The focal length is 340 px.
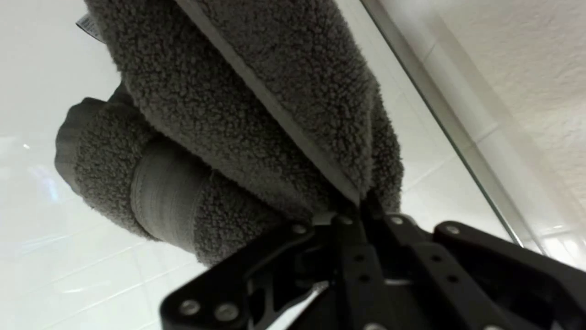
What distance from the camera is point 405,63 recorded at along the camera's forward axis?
426 mm

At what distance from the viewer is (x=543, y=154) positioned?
0.320m

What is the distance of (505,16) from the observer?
1.013 feet

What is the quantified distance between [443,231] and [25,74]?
124.5 cm

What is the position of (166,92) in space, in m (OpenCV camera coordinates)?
(-0.049, -0.028, 0.129)

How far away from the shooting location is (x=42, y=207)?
99.0cm

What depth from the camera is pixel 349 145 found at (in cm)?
12.9

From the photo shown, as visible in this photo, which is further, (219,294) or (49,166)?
(49,166)

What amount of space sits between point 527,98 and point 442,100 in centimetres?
10.0

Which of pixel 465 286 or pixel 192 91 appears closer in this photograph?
pixel 465 286

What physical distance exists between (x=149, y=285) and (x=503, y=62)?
3.477 feet

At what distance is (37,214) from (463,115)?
1139 millimetres

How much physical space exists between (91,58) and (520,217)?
117.1cm

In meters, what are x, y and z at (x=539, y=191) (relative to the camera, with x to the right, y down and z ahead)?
(0.246, 0.025, 0.336)

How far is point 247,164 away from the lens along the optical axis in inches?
5.38

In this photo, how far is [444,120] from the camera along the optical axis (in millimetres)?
402

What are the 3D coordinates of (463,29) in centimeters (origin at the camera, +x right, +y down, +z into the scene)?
(17.9, -14.4, 35.4)

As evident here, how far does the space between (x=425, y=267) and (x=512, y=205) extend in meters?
0.343

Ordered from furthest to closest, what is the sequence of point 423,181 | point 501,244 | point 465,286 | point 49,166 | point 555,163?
point 49,166
point 423,181
point 555,163
point 501,244
point 465,286

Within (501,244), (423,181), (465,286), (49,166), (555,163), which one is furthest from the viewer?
(49,166)

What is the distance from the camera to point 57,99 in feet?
3.323

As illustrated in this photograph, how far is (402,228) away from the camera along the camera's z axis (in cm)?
12.2
